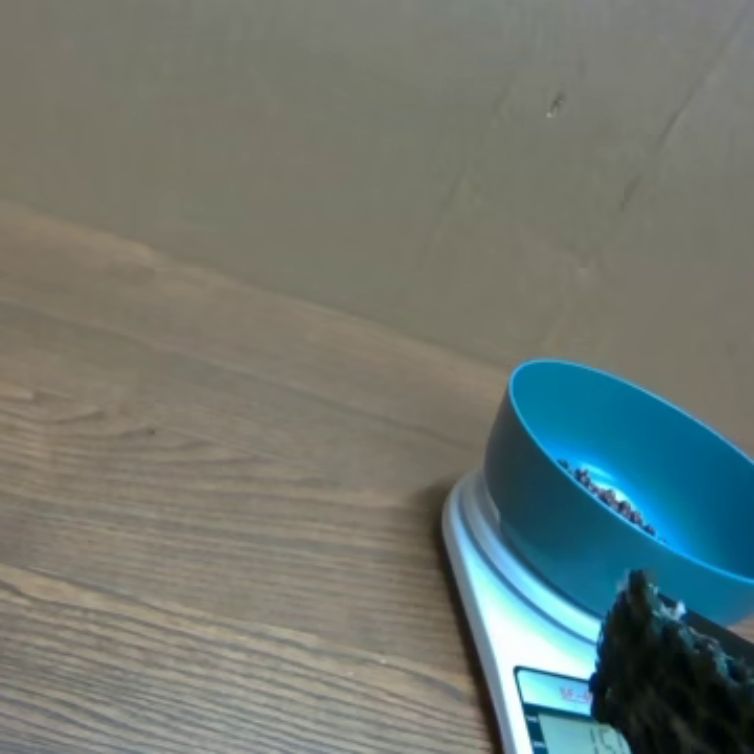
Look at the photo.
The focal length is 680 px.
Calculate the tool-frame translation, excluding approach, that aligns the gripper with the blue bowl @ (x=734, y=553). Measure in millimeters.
Right 243 mm and down 177 mm
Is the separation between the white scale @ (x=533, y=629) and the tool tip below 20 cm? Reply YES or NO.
NO
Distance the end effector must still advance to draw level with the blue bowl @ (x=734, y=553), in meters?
Approx. 0.220 m
